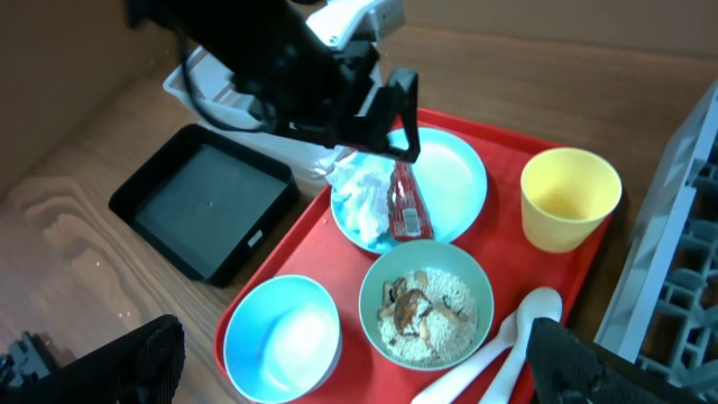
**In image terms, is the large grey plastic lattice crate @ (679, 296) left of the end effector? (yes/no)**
No

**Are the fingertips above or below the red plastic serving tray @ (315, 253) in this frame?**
In the frame, the fingertips are below the red plastic serving tray @ (315, 253).

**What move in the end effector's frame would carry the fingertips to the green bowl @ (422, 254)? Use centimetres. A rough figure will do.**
In the end effector's own frame, reaching the green bowl @ (422, 254) takes a move of 7 centimetres to the right, 13 centimetres down and 24 centimetres forward.

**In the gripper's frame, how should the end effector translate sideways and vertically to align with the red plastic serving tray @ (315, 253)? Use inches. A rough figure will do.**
Shift 2 inches to the left and 7 inches down.

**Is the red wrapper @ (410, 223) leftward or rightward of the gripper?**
From what I can see, right.

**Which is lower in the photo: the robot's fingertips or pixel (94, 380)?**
In the photo, pixel (94, 380) appears lower than the robot's fingertips.

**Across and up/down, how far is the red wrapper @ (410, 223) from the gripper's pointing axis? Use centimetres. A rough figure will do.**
The in-plane displacement from the gripper axis to the red wrapper @ (410, 223) amounts to 6 centimetres to the right and 11 centimetres down.

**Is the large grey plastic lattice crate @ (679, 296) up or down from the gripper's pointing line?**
The gripper should go down.

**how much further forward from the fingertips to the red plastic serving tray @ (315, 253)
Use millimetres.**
303 millimetres ahead.

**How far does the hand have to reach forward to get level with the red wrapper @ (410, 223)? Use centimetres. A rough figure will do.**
Around 28 centimetres to go.

